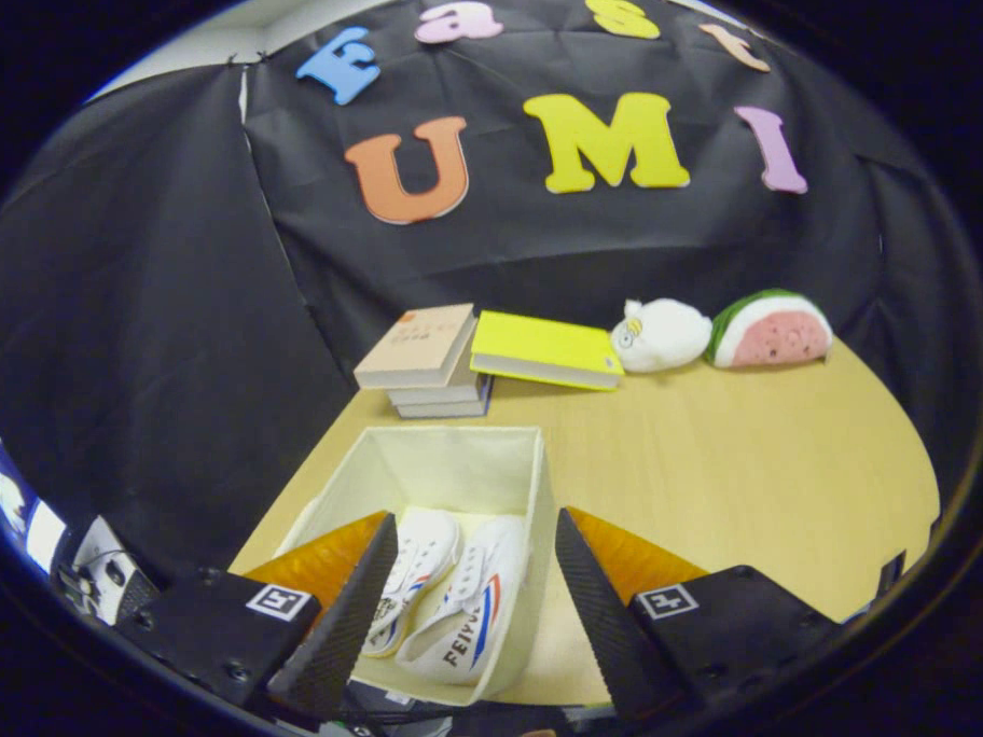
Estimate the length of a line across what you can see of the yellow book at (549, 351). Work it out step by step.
True size ≈ 26.7 cm
Endpoints: (473, 339), (619, 363)
Size in the image = √((619 - 473)² + (363 - 339)²) = 148 px
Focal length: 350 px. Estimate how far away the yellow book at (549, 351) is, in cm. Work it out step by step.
Distance = focal length · true size / size in the image = 350 · 26.7 / 148 = 63.1 cm
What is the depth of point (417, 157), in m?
0.703
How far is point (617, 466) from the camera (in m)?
0.429
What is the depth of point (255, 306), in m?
0.804
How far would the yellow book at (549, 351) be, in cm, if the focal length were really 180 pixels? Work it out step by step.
Distance = focal length · true size / size in the image = 180 · 26.7 / 148 = 32.5 cm
